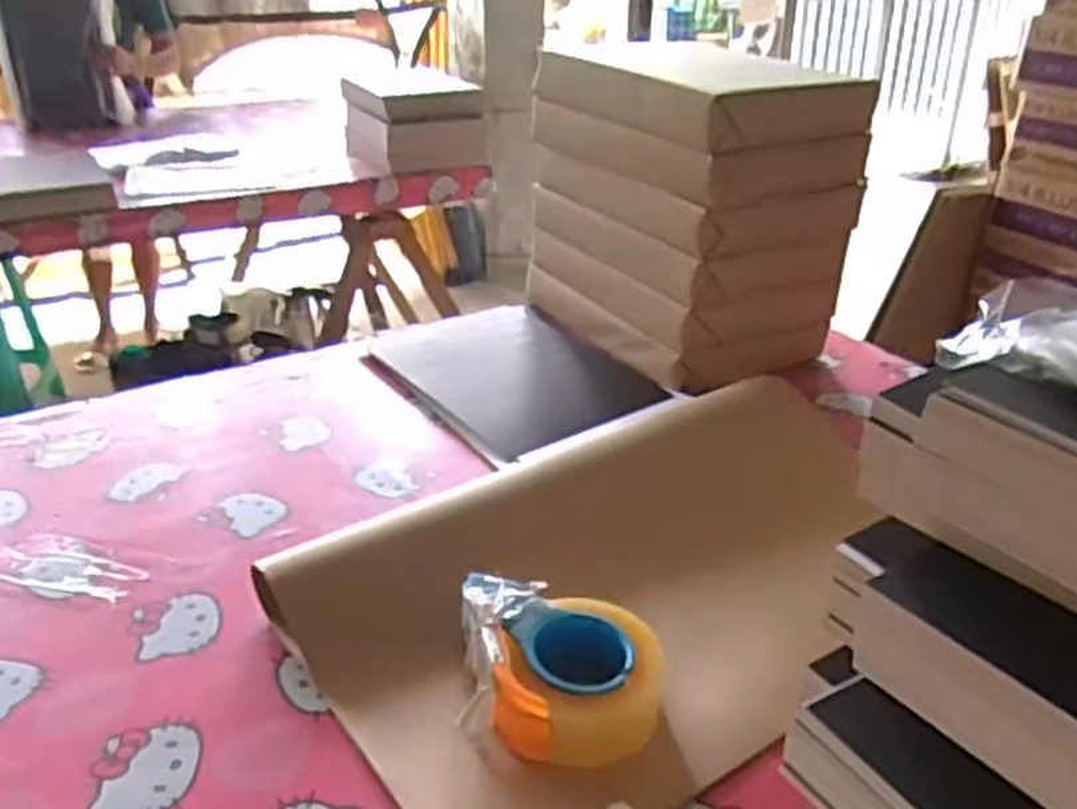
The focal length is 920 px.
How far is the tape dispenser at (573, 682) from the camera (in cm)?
69.3
